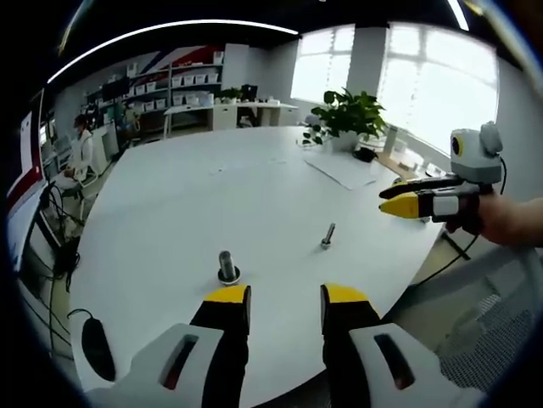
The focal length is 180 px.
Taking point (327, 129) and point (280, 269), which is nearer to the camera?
point (280, 269)

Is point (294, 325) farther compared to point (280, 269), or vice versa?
point (280, 269)

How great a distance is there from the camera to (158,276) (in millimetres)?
243

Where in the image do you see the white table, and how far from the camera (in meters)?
[187,195], 0.438 meters

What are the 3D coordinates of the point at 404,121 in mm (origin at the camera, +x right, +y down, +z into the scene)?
(1723, -1196, 1904)

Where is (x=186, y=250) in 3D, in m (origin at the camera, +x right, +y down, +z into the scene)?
(-0.184, 0.083, 0.302)

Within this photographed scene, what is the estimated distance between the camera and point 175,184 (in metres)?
0.48

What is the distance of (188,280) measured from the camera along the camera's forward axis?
9.97 inches

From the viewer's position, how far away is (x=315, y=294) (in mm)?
265

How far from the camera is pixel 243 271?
288 millimetres

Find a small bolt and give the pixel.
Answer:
(326, 238)

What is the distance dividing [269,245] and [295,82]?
4518 millimetres

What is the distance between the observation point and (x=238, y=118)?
3.47m

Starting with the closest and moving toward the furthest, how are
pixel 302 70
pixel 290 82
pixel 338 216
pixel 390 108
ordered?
pixel 338 216
pixel 390 108
pixel 302 70
pixel 290 82

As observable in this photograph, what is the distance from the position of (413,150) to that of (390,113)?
639mm

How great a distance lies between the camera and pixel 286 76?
12.452 ft

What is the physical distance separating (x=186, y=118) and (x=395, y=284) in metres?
5.59

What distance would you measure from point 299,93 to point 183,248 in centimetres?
433.0

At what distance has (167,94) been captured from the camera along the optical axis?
11.930 feet

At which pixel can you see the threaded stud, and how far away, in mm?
(226, 267), 235 mm
